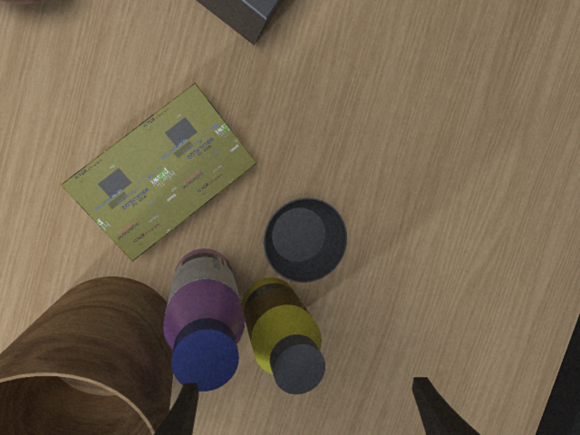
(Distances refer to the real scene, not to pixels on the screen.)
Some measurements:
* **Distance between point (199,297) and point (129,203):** 96 millimetres
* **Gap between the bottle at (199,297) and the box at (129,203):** 23 millimetres
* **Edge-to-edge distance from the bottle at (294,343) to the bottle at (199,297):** 13 millimetres
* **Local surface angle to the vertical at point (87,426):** 1 deg
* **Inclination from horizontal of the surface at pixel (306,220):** 0 deg
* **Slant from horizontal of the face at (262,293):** 90 deg
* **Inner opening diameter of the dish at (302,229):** 62 millimetres
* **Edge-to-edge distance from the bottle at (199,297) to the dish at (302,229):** 26 millimetres
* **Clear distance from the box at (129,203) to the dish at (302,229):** 35 millimetres
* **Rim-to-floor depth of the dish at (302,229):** 23 millimetres
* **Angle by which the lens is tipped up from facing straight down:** 15 deg
